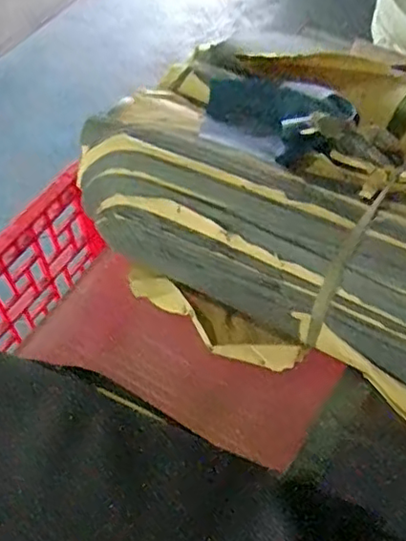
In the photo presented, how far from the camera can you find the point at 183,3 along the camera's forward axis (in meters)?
2.137

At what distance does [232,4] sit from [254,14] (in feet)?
0.263

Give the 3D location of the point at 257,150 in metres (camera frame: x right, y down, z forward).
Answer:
(0.058, -0.120, 0.667)

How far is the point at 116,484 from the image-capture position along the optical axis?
1.888 feet

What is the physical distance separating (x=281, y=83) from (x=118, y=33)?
1381 millimetres

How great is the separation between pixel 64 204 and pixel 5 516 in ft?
1.981

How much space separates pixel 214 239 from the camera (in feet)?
2.008

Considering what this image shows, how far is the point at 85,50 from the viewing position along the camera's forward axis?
6.370ft

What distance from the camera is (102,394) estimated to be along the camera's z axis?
612 mm

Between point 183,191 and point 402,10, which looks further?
point 402,10

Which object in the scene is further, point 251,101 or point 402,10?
point 402,10

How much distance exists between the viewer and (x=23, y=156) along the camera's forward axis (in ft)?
6.280

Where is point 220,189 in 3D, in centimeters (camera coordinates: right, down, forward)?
(1.7, -7.5, 62.5)

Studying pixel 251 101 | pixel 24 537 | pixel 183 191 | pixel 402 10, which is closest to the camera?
pixel 24 537

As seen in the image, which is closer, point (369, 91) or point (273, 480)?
point (273, 480)

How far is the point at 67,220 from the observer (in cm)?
107.1

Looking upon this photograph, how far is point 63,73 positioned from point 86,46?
0.105 metres

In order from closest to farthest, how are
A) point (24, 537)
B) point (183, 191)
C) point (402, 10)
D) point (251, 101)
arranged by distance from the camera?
point (24, 537)
point (183, 191)
point (251, 101)
point (402, 10)

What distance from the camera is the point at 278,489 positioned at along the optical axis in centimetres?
58.8

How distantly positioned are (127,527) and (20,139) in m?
1.549

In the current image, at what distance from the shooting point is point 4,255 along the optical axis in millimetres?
973

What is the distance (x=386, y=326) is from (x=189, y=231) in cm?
21.5

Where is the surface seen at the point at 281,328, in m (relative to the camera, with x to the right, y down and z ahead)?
(0.082, 0.064, 0.622)
